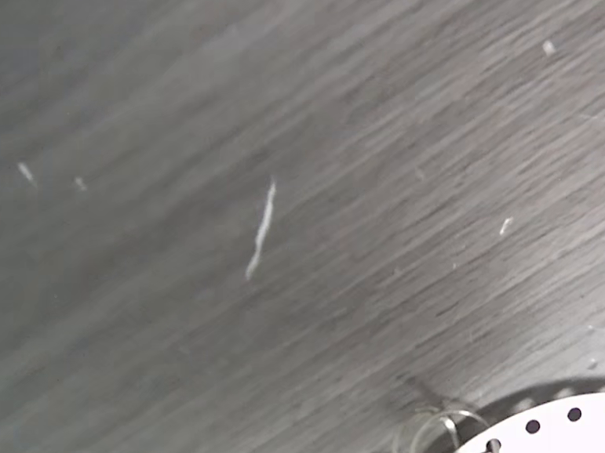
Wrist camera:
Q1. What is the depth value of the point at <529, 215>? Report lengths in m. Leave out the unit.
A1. 0.125

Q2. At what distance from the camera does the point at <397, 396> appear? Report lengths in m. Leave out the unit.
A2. 0.138

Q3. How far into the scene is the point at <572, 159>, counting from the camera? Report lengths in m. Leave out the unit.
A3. 0.121

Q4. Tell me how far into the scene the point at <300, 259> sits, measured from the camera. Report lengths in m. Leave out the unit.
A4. 0.142

